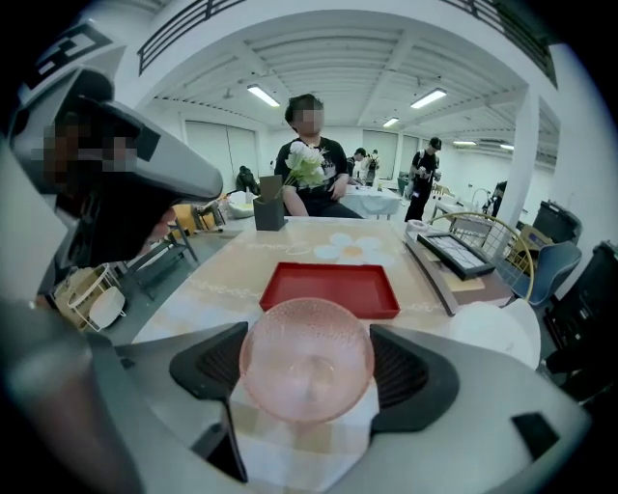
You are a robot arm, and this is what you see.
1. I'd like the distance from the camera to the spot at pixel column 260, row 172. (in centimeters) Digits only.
449.5
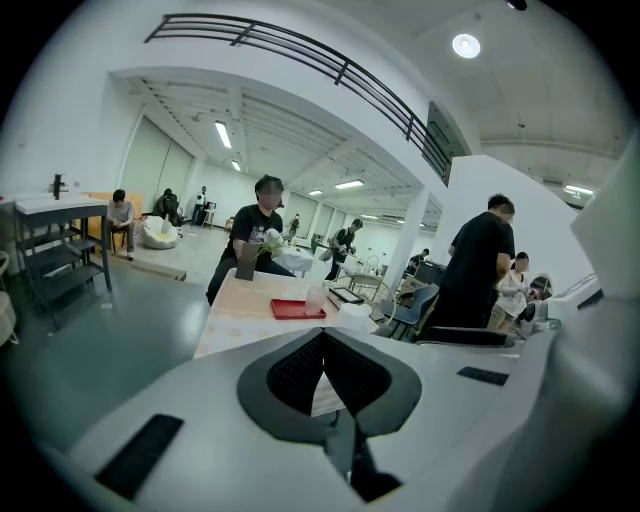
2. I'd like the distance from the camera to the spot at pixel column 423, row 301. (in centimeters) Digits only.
113.9
